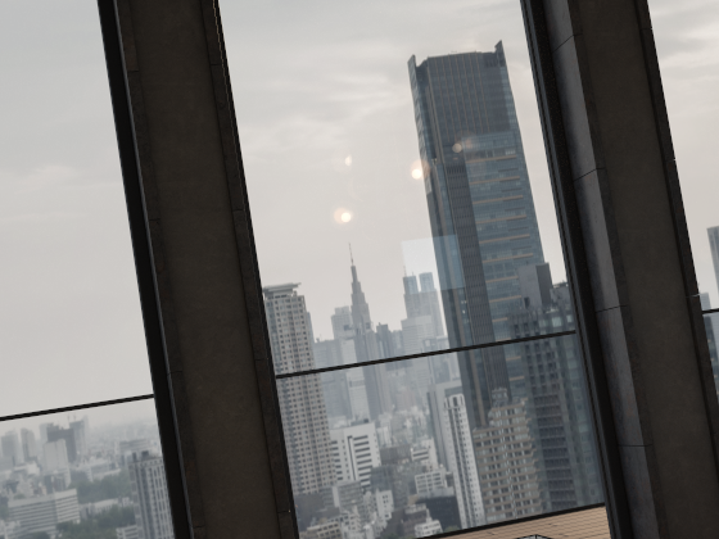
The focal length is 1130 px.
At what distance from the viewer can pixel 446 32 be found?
203 inches

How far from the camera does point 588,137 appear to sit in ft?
16.1

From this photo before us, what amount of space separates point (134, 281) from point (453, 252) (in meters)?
1.39

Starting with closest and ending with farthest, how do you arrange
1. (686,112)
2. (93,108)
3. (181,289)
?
(181,289)
(93,108)
(686,112)

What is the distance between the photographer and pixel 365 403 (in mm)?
4833

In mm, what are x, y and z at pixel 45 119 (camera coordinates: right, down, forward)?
(-1289, -613, 4715)

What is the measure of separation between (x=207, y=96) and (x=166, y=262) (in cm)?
70

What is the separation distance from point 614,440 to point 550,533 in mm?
501

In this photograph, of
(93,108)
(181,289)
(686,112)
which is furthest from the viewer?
(686,112)

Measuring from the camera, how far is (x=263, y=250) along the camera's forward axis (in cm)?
483

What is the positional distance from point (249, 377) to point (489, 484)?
1200 millimetres

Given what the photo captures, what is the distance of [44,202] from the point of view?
467 centimetres

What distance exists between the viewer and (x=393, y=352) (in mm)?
4891

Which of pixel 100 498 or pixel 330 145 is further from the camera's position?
pixel 330 145

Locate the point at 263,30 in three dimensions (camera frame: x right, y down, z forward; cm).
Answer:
(-41, -104, 497)

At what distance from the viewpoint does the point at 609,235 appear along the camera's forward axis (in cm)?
486

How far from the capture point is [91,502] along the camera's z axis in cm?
454

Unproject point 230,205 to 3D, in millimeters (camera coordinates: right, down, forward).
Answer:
(-515, -253, 4554)

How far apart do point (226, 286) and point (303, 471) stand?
86 centimetres

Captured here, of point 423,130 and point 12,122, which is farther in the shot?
point 423,130

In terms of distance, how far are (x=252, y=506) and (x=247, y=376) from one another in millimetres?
507

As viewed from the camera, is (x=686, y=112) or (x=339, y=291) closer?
(x=339, y=291)

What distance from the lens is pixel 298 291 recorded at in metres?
4.84
